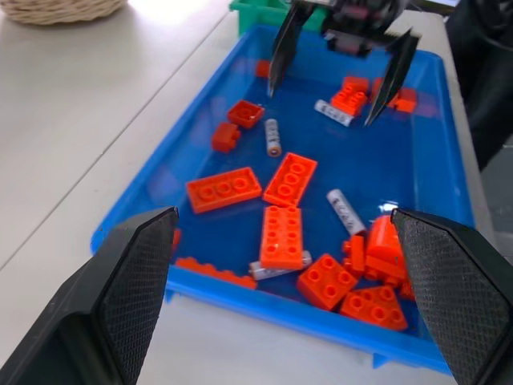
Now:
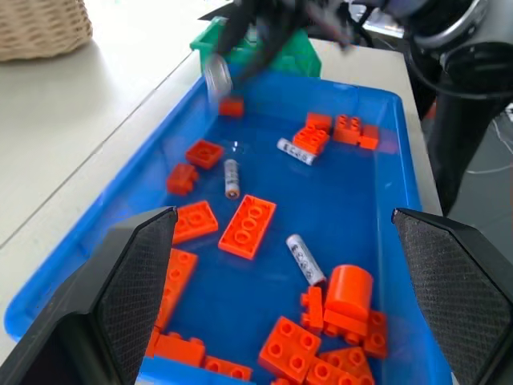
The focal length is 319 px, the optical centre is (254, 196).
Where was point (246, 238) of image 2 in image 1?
[289, 191]
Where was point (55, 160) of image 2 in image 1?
[105, 119]
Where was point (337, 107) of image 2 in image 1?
[375, 70]
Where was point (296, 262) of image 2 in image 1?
[336, 214]
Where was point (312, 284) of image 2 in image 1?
[353, 233]
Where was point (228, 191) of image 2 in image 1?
[269, 148]
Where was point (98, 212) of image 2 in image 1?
[158, 160]
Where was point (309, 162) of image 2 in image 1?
[346, 123]
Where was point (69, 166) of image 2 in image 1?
[118, 124]
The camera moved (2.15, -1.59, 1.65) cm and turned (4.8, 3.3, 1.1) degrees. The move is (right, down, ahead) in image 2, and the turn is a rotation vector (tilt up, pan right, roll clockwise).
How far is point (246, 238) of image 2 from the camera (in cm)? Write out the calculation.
In image 1: (289, 191)
Lens distortion: small
Corrected for the turn = (289, 191) rotated by (-4.8, -3.3, -1.1) degrees = (271, 217)
Shift in x = 271 - 246 = 25 px
Pixels from centre = 271 - 254 = 17 px
Depth = (focal length * move right - pixels from centre * move ahead) / shift = (319 * 2.15 - 17 * 1.65) / 25 = (685.85 - 28.05) / 25 = 657.8 / 25 = 26.3 cm
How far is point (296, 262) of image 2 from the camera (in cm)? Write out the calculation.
In image 1: (336, 214)
Lens distortion: small
Corrected for the turn = (336, 214) rotated by (-4.8, -3.3, -1.1) degrees = (318, 239)
Shift in y = 239 - 262 = -23 px
Pixels from centre = 239 - 196 = 43 px
Depth = (focal length * move down - pixels from centre * move ahead) / shift = (319 * (-1.59) - 43 * 1.65) / (-23) = (-507.21 - 70.95) / (-23) = -578.16 / (-23) = 25.1 cm
